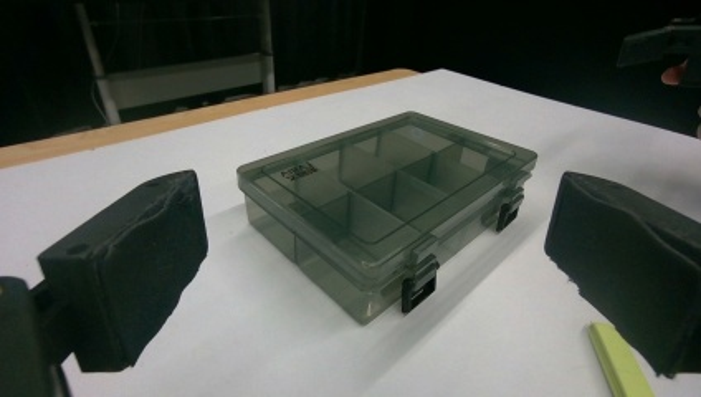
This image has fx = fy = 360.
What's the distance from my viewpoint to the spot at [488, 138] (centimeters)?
31.7 centimeters.
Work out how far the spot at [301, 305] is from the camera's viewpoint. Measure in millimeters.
214 millimeters.
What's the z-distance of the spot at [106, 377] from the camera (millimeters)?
171 millimeters.
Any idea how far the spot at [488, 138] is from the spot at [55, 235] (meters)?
0.345 meters.
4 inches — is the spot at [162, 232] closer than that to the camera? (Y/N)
Y.
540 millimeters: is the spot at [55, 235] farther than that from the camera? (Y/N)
N.
